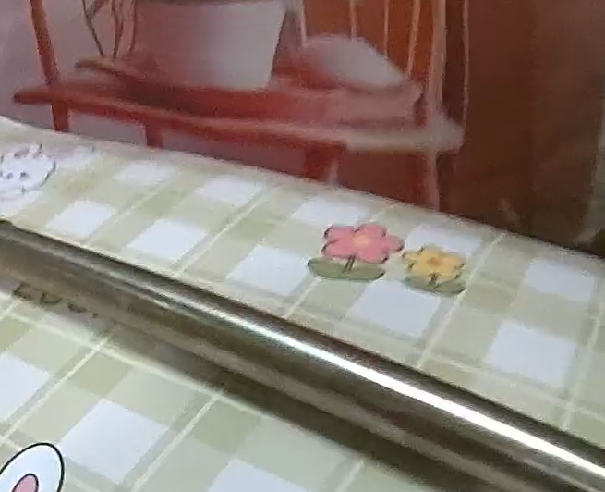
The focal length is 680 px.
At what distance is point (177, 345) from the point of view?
286 millimetres

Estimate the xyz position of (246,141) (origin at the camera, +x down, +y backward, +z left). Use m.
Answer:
(-0.098, -0.638, 0.050)

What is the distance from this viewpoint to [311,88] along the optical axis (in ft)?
1.922

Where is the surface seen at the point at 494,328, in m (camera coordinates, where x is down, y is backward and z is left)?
(0.034, -0.304, -0.087)

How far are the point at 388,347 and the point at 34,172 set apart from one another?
0.298 meters

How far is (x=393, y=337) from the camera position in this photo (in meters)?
0.301

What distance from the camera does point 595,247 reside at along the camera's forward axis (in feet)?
1.791

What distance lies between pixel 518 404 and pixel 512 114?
32.3 cm

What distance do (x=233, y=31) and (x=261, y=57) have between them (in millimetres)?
33

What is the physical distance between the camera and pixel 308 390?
253 millimetres

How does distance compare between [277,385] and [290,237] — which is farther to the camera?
[290,237]

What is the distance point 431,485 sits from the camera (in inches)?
9.16

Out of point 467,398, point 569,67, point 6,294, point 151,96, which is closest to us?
point 467,398

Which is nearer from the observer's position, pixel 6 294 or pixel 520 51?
pixel 6 294

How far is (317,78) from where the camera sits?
577 mm

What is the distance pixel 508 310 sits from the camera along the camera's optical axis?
315mm

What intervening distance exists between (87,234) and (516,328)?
238 millimetres

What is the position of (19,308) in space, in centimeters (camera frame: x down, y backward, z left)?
(2.8, -33.2, 14.3)

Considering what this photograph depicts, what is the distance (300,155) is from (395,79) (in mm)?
117

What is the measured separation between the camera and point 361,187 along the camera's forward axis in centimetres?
61.3

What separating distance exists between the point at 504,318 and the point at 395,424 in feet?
0.327

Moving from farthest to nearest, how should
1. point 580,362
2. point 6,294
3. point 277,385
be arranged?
1. point 6,294
2. point 580,362
3. point 277,385

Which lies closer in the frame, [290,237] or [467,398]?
[467,398]
